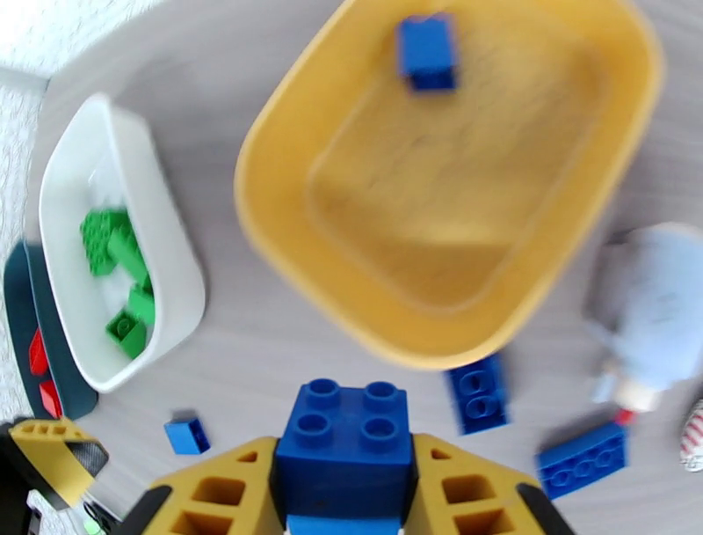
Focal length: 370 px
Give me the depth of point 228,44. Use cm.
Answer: 25.9 cm.
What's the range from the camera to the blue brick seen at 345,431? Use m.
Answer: 0.080 m.
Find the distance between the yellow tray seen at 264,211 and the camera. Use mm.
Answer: 193 mm.
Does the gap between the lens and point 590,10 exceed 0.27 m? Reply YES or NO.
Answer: NO.
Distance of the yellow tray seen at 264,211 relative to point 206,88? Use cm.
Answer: 16.3 cm.
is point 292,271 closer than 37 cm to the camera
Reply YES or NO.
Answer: YES.
